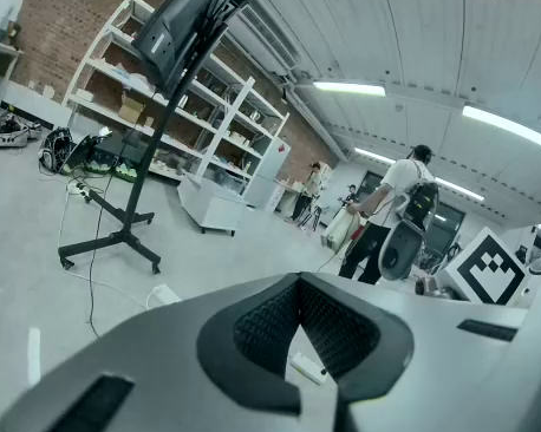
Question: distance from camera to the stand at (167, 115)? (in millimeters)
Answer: 805 millimeters.

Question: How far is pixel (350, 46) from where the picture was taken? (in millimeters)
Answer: 1568 millimeters.

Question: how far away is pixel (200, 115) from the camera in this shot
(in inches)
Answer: 104 inches.

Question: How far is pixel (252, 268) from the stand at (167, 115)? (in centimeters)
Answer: 138 centimeters.

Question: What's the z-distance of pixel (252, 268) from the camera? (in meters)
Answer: 1.67 meters.

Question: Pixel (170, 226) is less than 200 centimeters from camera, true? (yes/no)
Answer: Yes.

